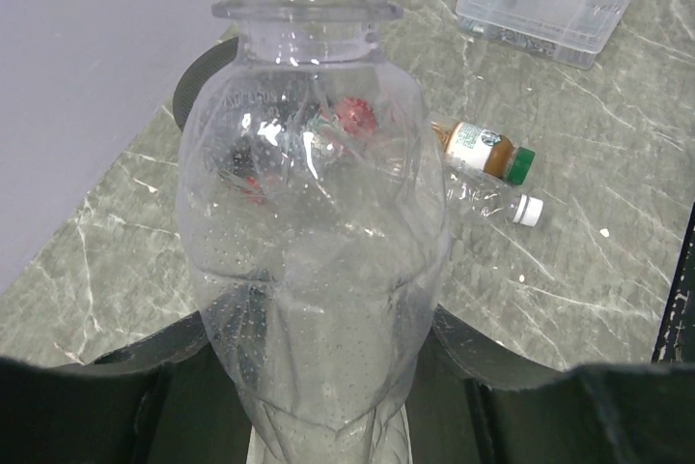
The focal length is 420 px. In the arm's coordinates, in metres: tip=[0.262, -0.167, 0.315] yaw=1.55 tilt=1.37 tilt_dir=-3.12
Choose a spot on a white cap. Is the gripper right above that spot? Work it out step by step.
White cap: pixel (531, 205)
Going straight down, the gripper lands at: (398, 392)
Gap right in the picture ~ 0.148 m
Gap up in the picture ~ 0.177 m
Picture right, in the arm's axes = (cos(yaw), sin(yaw)) = (cos(1.55), sin(1.55)) = (0.021, 1.000)
Picture up, in the arm's axes = (-sin(yaw), cos(yaw)) = (-1.000, 0.021)
Move = gap right * picture right + gap up * picture up = 0.148 * (0.021, 1.000) + 0.177 * (-1.000, 0.021) = (-0.174, 0.152) m
Goal = tip + move = (0.262, -0.167) + (-0.174, 0.152) = (0.088, -0.015) m
Length of the move = sqrt((-0.174)**2 + 0.152**2) = 0.231 m
Lined up (within 0.02 m)? 0.231 >= 0.02, so no
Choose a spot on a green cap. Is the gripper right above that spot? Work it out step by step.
Green cap: pixel (525, 155)
Going straight down, the gripper lands at: (398, 392)
Gap right in the picture ~ 0.154 m
Gap up in the picture ~ 0.241 m
Picture right, in the arm's axes = (cos(yaw), sin(yaw)) = (cos(1.55), sin(1.55)) = (0.021, 1.000)
Picture up, in the arm's axes = (-sin(yaw), cos(yaw)) = (-1.000, 0.021)
Move = gap right * picture right + gap up * picture up = 0.154 * (0.021, 1.000) + 0.241 * (-1.000, 0.021) = (-0.238, 0.159) m
Goal = tip + move = (0.262, -0.167) + (-0.238, 0.159) = (0.024, -0.008) m
Length of the move = sqrt((-0.238)**2 + 0.159**2) = 0.286 m
Lined up (within 0.02 m)? 0.286 >= 0.02, so no
